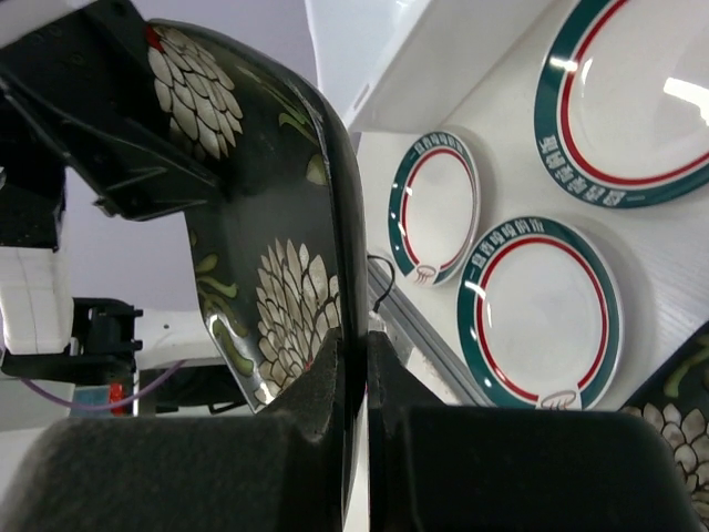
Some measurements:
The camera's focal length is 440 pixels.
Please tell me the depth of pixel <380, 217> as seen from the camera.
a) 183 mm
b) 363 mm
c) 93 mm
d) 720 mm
d
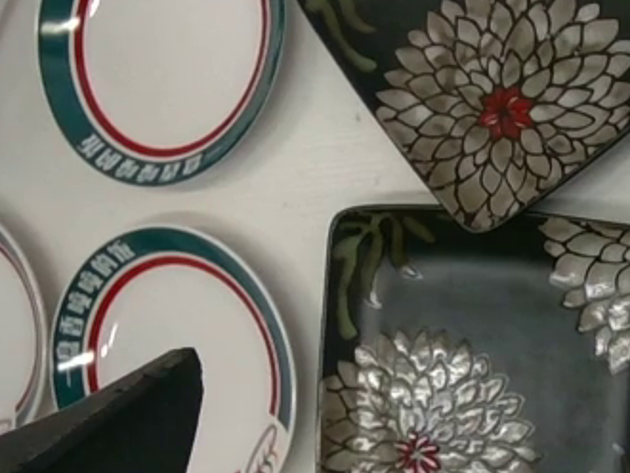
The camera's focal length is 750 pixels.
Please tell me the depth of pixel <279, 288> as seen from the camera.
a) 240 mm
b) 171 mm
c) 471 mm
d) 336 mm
c
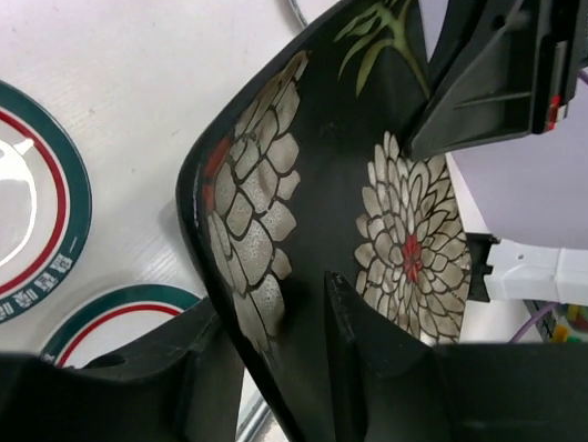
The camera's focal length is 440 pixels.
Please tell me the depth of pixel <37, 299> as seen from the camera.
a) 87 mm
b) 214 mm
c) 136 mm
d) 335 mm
d
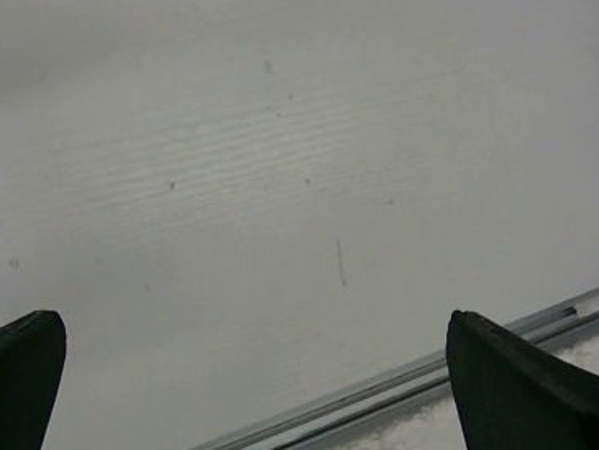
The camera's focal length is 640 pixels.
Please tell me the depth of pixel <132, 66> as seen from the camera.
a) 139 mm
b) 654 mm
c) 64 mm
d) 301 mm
d
